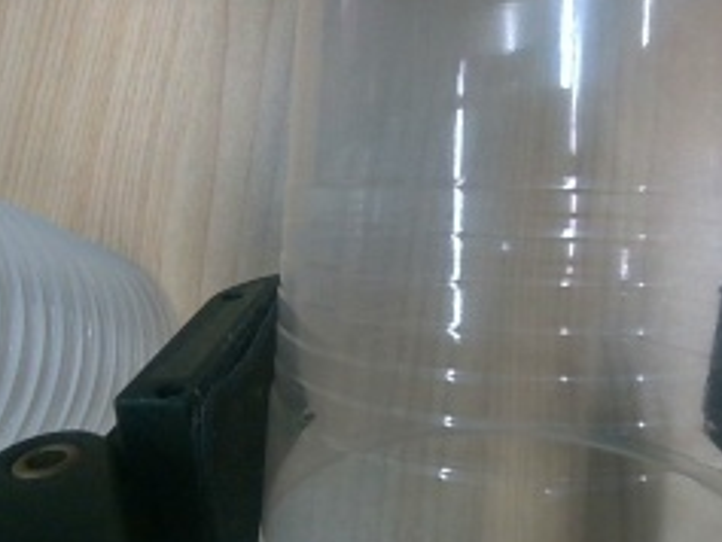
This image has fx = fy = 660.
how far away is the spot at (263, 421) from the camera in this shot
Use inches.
It's about 3.6 in away.

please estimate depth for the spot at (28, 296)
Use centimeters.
The spot at (28, 296) sits about 12.8 cm away.

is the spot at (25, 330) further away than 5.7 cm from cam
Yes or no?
yes

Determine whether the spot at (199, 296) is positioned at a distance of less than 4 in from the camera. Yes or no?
no

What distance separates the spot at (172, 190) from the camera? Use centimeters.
Estimated at 18.1 cm.

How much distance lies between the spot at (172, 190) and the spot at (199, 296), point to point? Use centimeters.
The distance is about 3.1 cm.

